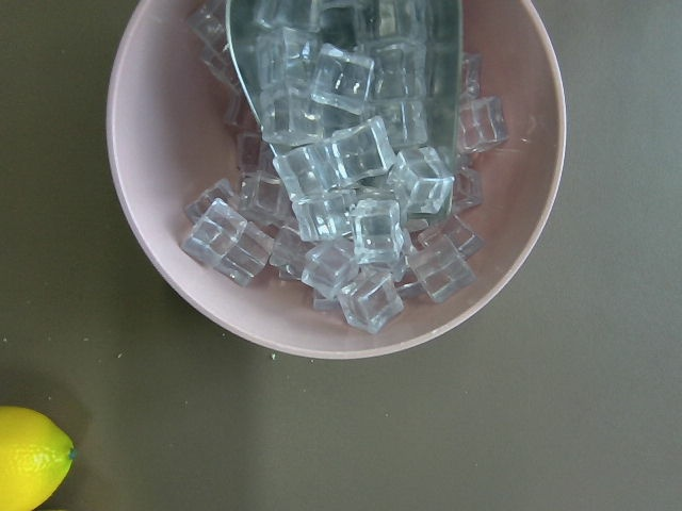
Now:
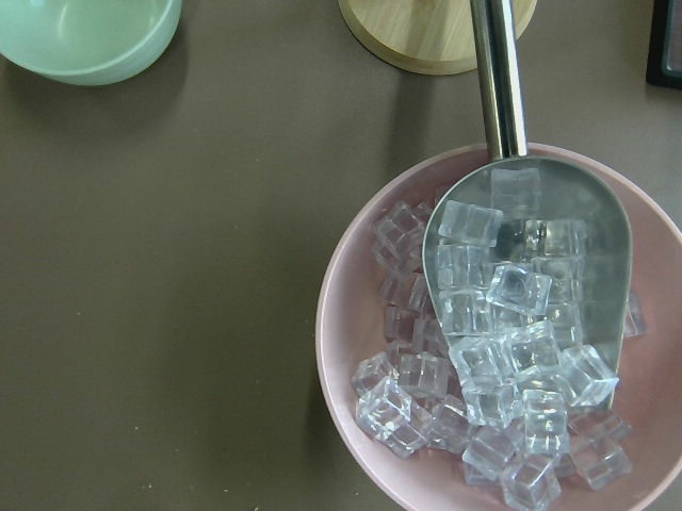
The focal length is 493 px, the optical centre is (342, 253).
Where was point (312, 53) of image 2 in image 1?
out of view
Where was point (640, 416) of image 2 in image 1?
[494, 228]
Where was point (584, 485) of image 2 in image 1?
[429, 300]
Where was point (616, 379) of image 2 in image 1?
[451, 178]
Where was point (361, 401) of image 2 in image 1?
[194, 227]
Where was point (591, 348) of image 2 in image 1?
[433, 151]
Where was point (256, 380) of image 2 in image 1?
[106, 225]
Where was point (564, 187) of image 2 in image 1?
out of view
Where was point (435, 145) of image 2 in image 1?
out of view
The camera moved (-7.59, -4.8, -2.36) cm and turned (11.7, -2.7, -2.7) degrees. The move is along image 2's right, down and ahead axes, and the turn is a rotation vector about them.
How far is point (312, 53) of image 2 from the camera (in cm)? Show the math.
Match in image 1: out of view, so can't triangulate
Depth by eye ≈ 36.8 cm
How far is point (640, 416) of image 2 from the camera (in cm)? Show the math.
Match in image 1: (494, 228)
Lens distortion: small
Without the rotation = (494, 228) rotated by (-11.7, 2.7, 2.7) degrees = (521, 338)
Disparity in x = 521 − 640 = -119 px
Pixels from centre = 521 − 342 = 179 px
Depth = (focal length × move right − pixels from centre × move ahead) / disparity = (493 × (-7.59) − 179 × (-2.36)) / (-119) = (-3741.87 − (-422.44)) / (-119) = -3319.43 / (-119) = 27.9 cm
